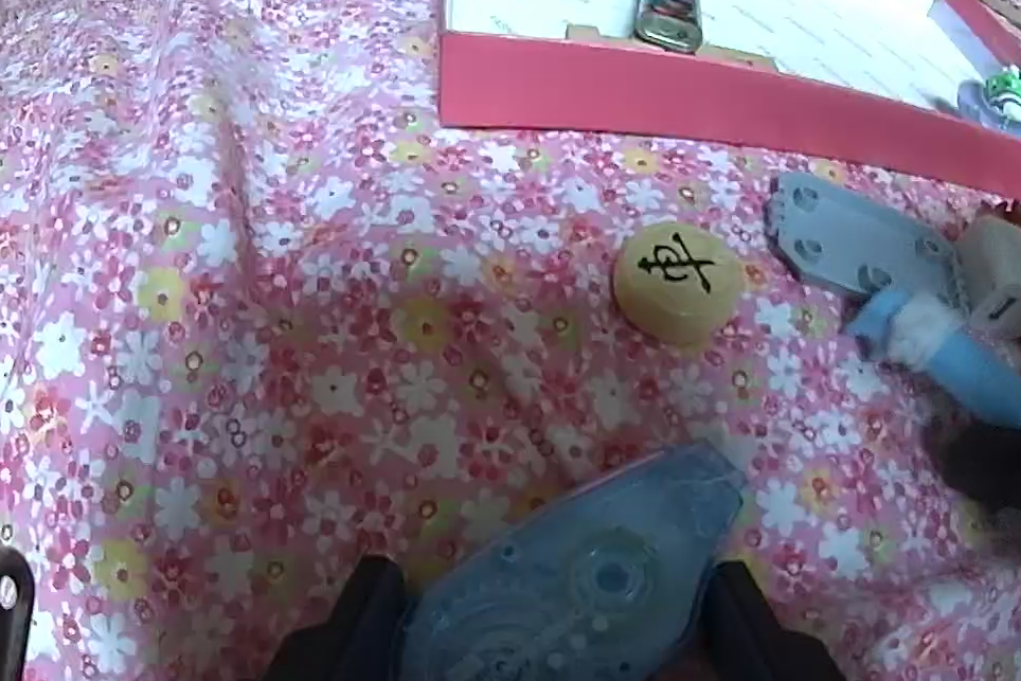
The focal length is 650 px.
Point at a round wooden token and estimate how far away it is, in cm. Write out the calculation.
Location: (678, 281)
Endpoints: (620, 254), (734, 311)
Apparent size = √((734 − 620)² + (311 − 254)²) = 127 px
Physical size ≈ 3.0 cm
Depth = focal length × physical size / apparent size = 650 × 3.0 / 127 = 15.4 cm
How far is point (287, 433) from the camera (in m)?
0.131
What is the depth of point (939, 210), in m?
0.196
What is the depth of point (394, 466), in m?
0.132
